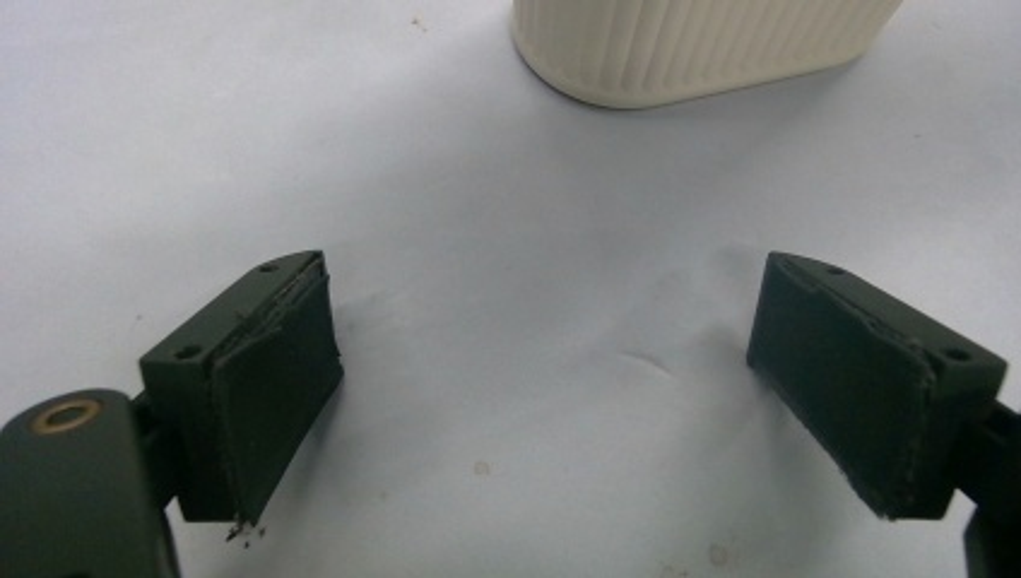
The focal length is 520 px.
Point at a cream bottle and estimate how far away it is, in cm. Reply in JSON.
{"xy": [699, 42], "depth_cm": 11.3}
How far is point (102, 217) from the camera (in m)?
0.114
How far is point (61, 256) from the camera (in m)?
0.110
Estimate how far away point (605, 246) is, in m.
0.113
